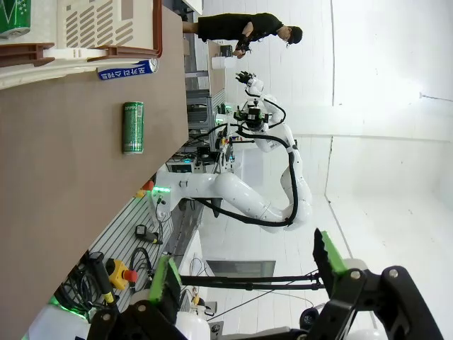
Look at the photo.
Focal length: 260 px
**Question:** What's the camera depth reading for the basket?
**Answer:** 33.0 cm

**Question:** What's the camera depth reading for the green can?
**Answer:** 61.0 cm

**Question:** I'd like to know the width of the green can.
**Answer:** 5.6 cm

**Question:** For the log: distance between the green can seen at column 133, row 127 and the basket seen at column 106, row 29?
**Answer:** 30.5 cm

